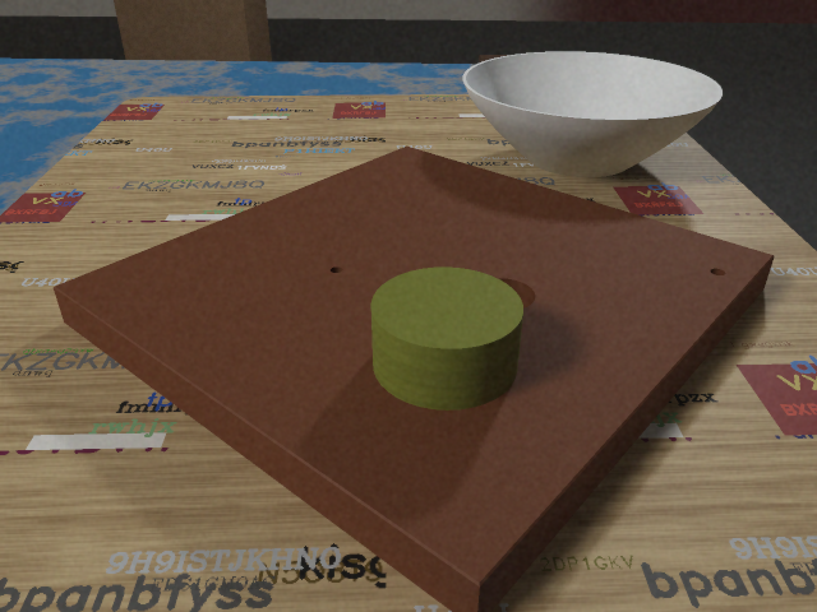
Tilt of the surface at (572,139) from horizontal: 52°
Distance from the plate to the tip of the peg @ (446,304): 2.1 cm
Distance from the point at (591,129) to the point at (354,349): 17.6 cm
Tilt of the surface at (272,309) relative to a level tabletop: 0°
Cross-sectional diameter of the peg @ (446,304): 4.3 cm
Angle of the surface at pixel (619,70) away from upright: 34°
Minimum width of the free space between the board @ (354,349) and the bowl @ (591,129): 2.6 cm
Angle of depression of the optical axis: 32°
